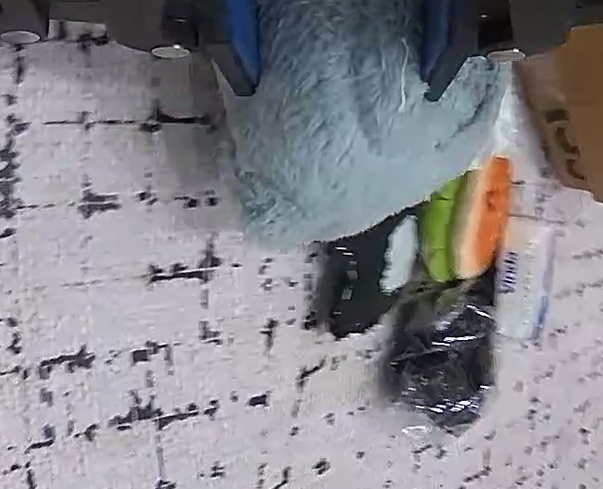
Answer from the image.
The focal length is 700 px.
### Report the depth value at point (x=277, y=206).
Around 146 mm

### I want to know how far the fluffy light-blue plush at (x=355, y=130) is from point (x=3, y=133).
Around 89 mm

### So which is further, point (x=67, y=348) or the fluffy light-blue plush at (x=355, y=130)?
Point (x=67, y=348)

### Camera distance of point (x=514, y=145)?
Around 332 mm

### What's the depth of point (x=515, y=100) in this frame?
Around 324 mm

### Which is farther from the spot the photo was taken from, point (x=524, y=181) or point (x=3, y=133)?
Point (x=524, y=181)

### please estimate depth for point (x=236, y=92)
Around 134 mm

